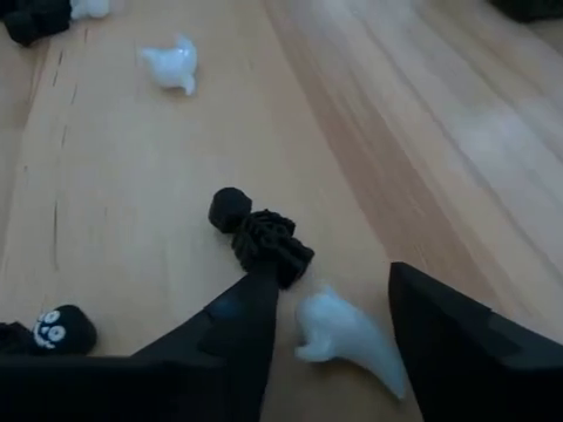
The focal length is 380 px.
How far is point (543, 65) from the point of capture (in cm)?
18.5

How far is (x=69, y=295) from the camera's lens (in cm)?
10.5

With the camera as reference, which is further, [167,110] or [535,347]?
[167,110]

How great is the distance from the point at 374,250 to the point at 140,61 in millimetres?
128

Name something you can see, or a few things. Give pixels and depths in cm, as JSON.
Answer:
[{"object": "white ghost", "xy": [344, 334], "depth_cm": 9.4}, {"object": "black trinket", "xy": [262, 239], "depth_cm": 10.7}]

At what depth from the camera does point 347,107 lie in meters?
0.16

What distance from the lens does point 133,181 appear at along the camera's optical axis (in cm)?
12.8

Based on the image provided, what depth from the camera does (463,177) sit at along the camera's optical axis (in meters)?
0.14

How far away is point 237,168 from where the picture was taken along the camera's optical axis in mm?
134

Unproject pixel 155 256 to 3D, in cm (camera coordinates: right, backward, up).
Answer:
(-3.7, -11.3, -1.3)

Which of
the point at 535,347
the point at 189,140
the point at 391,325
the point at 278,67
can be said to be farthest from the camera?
the point at 278,67

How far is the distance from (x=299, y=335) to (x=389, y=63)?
0.442 feet

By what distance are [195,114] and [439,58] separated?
0.12 m

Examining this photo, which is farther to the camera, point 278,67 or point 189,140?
point 278,67

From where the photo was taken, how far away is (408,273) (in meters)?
0.10

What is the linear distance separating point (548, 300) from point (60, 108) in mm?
180

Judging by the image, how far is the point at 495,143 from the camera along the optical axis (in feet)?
0.49

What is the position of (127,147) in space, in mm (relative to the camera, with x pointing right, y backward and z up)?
(-55, -137, 23)
